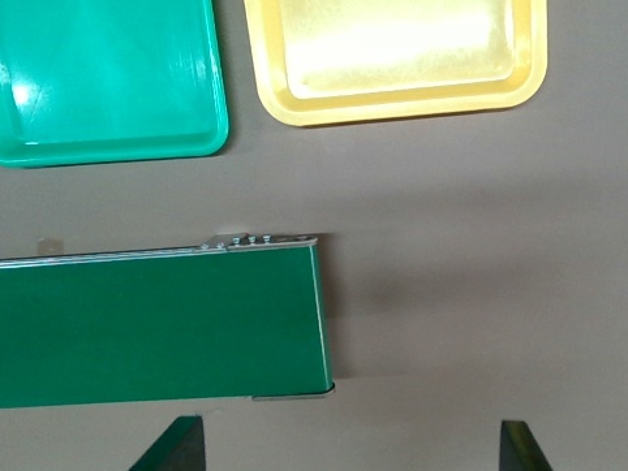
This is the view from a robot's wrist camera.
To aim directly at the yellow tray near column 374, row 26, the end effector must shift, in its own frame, up.
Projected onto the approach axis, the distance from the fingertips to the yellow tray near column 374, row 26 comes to 34 cm.
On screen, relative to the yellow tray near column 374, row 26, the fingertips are lower.
